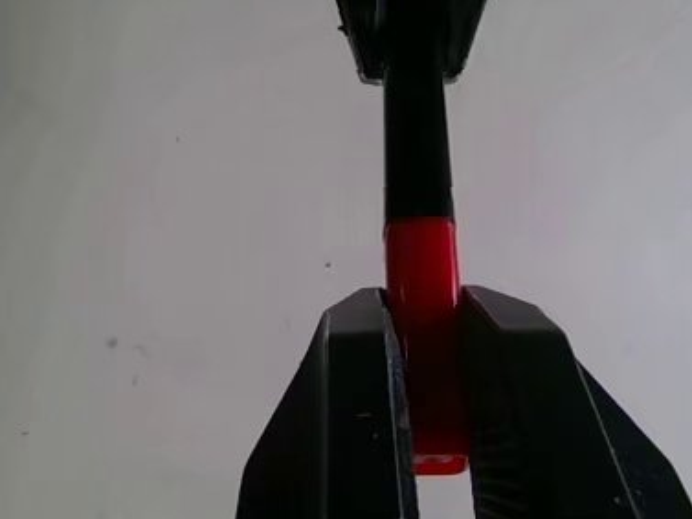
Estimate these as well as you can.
i need the depth for the point at (672, 257)
Round it. Write numbers in words. Answer: Twenty-four centimetres
How far away does the point at (498, 386) sit from the point where this was shot? Round it. Write numbers in words. Answer: Seven centimetres
Depth of the small red cap at (424, 276) from the viewer? Round it. Write numbers in words. Answer: Ten centimetres
Estimate how far the small red cap at (424, 276) lies from the point at (503, 351) in the physical scene. Round it. Write numbers in words. Answer: Two centimetres
